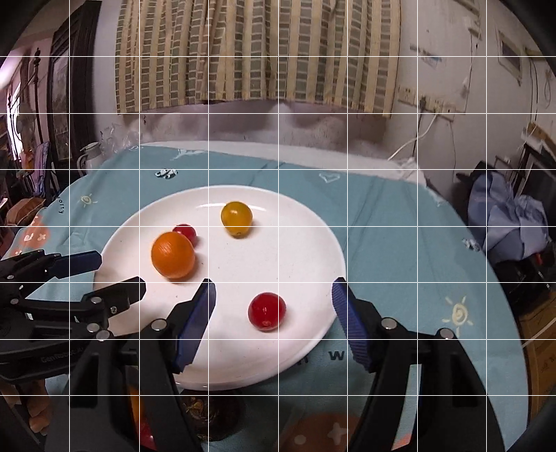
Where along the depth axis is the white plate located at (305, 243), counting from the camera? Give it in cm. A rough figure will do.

24 centimetres

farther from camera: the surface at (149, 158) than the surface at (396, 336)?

Yep

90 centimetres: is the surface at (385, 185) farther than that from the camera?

Nope

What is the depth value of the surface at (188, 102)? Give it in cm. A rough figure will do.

80 centimetres

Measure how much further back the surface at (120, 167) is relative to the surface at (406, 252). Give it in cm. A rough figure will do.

19 centimetres

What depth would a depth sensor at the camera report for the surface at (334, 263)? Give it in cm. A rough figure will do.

20 centimetres

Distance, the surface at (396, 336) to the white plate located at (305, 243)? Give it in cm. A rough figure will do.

17 centimetres

